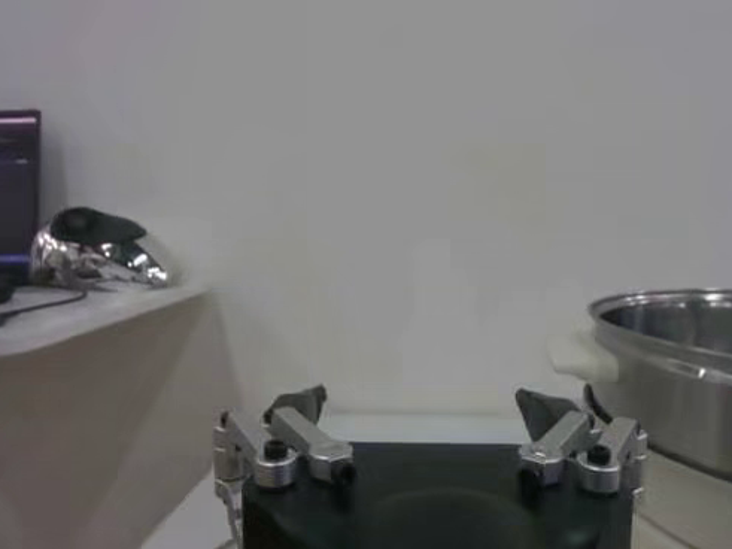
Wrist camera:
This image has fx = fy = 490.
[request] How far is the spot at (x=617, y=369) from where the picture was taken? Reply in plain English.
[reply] The image puts the spot at (x=617, y=369) at a depth of 332 millimetres.
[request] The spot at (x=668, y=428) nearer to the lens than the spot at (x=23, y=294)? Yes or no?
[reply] Yes.
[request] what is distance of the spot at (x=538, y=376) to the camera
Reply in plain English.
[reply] The range from the camera to the spot at (x=538, y=376) is 698 millimetres.
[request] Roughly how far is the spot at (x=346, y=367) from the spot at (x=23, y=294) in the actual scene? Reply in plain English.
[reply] In the real scene, the spot at (x=346, y=367) and the spot at (x=23, y=294) are separated by 444 millimetres, point to point.
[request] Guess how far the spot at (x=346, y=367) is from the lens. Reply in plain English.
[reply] Looking through the camera, the spot at (x=346, y=367) is about 753 millimetres away.
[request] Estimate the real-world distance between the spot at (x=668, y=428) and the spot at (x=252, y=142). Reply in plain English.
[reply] A straight line from the spot at (x=668, y=428) to the spot at (x=252, y=142) would be 641 millimetres long.
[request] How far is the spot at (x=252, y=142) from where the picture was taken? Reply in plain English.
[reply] In this image, the depth of the spot at (x=252, y=142) is roughly 738 millimetres.
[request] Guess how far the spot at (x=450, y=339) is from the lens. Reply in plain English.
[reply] The image puts the spot at (x=450, y=339) at a depth of 716 millimetres.
